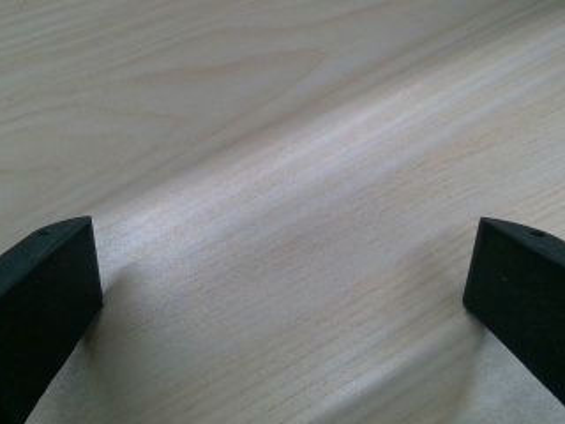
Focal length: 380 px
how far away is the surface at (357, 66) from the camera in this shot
~18.2 centimetres
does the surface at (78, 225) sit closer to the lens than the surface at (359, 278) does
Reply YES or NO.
YES
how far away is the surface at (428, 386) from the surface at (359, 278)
~4.0 centimetres
